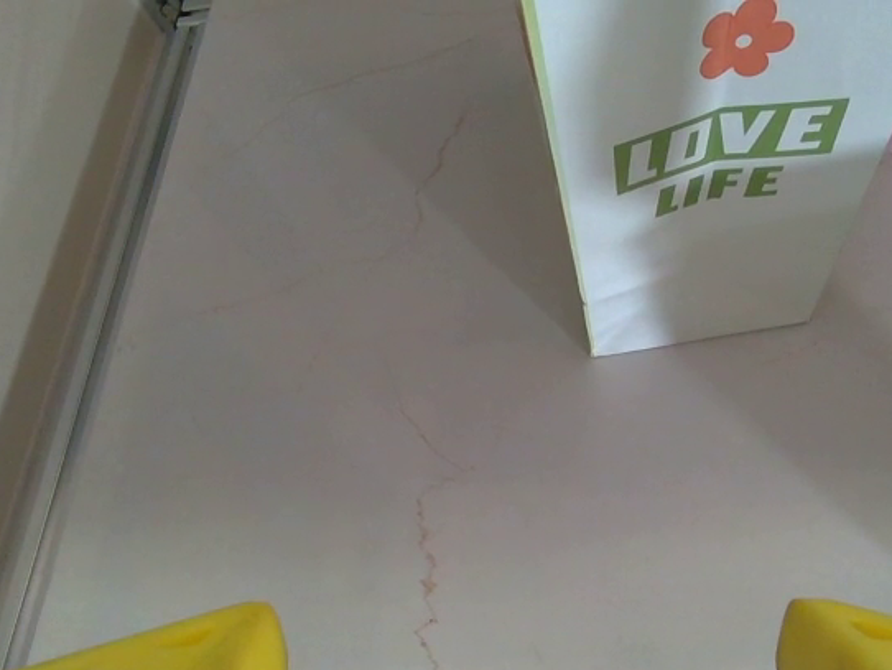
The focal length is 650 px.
(1) How far must I push the gripper forward so the fingertips line up with the white paper bag @ (x=721, y=127), in inches?
Solution: Around 6.1 inches
(2) Can you see if the white paper bag @ (x=721, y=127) is left of the fingertips? Answer yes or no.
Solution: No
(3) Based on the wrist camera, what up or down move of the end effector aligns it with the white paper bag @ (x=721, y=127), in inches?
Solution: Up by 2.3 inches
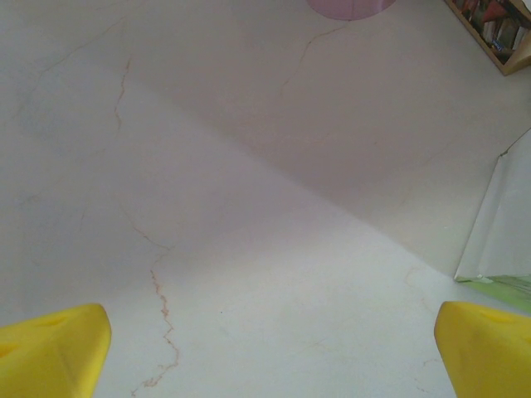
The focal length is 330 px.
(4) How far must I push the gripper forward so the fingertips line up with the pink cup @ (x=343, y=12), in inches?
Solution: Around 11.8 inches
(5) Can you see if the pink cup @ (x=343, y=12) is left of the fingertips? Answer yes or no.
Solution: No
(6) Based on the wrist camera, what up or down move of the end effector aligns it with the pink cup @ (x=343, y=12), in inches?
Solution: Up by 3.9 inches
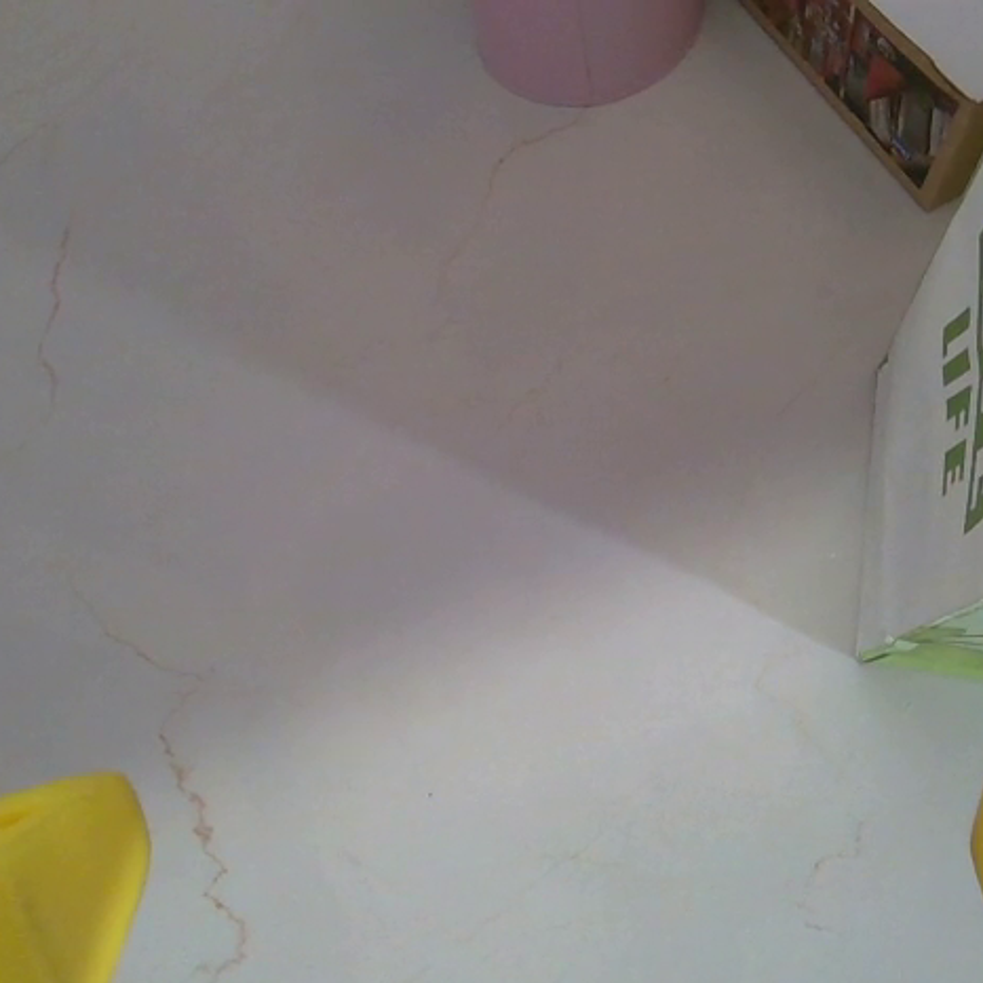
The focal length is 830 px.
(7) How far must I push the gripper forward so the fingertips line up with the pink cup @ (x=553, y=51), in inches?
Solution: Around 12.5 inches
(8) Based on the wrist camera, what up or down move of the end effector aligns it with the pink cup @ (x=553, y=51), in inches?
Solution: Up by 3.7 inches
